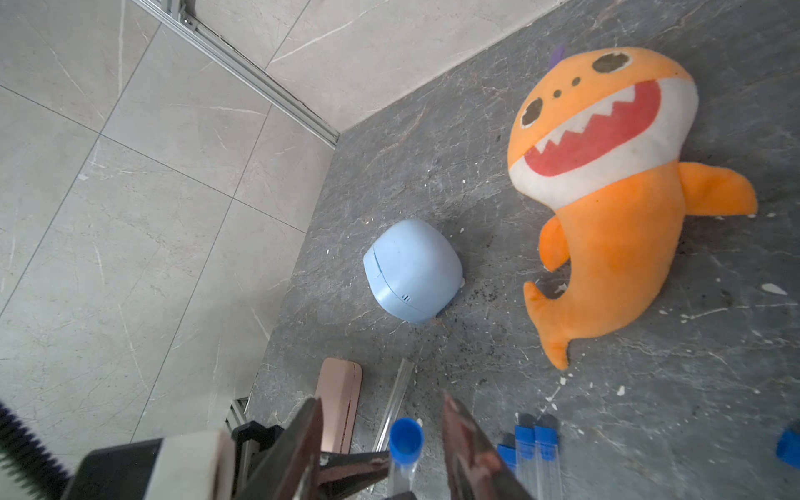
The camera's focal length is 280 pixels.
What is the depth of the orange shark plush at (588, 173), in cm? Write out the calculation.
Actual span: about 16.5 cm
Endpoints: (531, 92), (664, 280)
Apparent span = sqrt((664 - 531)^2 + (280 - 92)^2) = 230 px
Depth = focal length * actual span / apparent span = 280 * 16.5 / 230 = 20.1 cm
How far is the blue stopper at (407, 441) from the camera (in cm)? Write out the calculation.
Actual span: about 1.6 cm
Endpoints: (389, 441), (423, 441)
Apparent span = 423 - 389 = 34 px
Depth = focal length * actual span / apparent span = 280 * 1.6 / 34 = 13.2 cm
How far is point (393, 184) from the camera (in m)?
0.51
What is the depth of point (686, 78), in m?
0.18
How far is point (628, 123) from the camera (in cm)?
18.2
